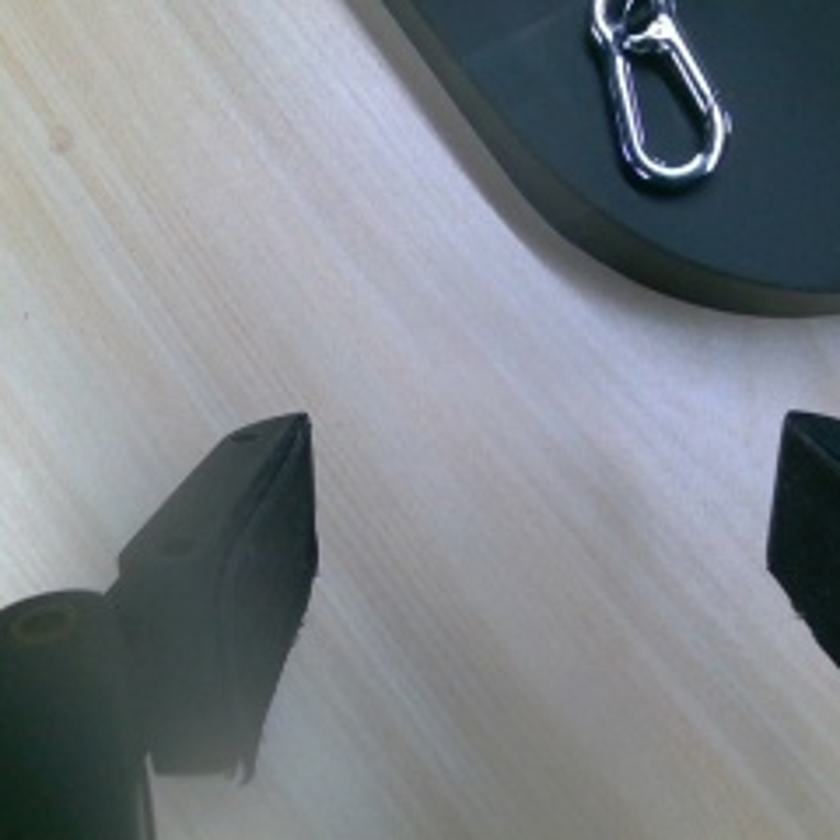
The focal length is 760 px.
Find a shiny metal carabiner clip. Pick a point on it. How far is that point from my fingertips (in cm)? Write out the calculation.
Where the fingertips would meet: pixel (537, 478), depth ≈ 11.2 cm
Shiny metal carabiner clip: pixel (656, 40), depth ≈ 16.7 cm
Ahead = object depth - fingertip depth = 16.7 - 11.2 = 5.5 cm
Right of the fingertips ≈ 3.1 cm
Down from the fingertips ≈ -9.3 cm
Total distance = √(ahead² + right² + down²) = √(5.5² + 3.1² + (-9.3)²) = 11.2 cm
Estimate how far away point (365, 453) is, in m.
0.168
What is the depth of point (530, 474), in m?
0.166
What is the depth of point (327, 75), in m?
0.173
